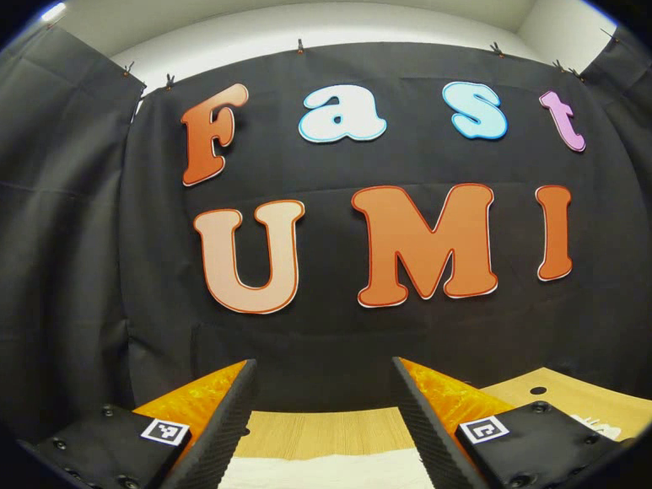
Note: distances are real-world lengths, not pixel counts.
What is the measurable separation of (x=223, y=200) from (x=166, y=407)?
66.6cm

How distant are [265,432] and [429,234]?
74.9 cm

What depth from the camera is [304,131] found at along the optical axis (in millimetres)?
631

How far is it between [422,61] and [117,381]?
1459 mm

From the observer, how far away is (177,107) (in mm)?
709

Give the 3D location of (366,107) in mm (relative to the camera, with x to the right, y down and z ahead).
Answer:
(105, -401, 609)

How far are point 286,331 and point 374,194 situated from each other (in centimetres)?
44.1

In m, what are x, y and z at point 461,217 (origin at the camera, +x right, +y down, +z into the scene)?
(0.309, -0.069, 0.557)

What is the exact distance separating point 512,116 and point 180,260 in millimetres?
1045

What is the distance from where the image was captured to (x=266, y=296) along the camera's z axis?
0.656 metres

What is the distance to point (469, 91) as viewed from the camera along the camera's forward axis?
55.2 cm

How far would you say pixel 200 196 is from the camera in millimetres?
684

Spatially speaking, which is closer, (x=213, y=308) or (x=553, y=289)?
(x=553, y=289)

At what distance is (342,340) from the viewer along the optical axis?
632 millimetres

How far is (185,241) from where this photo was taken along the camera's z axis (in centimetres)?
69.8

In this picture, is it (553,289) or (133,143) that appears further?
(133,143)

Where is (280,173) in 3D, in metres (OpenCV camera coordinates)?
(-0.114, -0.203, 0.648)

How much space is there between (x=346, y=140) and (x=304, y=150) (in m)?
0.107

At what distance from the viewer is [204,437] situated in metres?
0.060

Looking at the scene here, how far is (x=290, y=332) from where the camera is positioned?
65.3cm
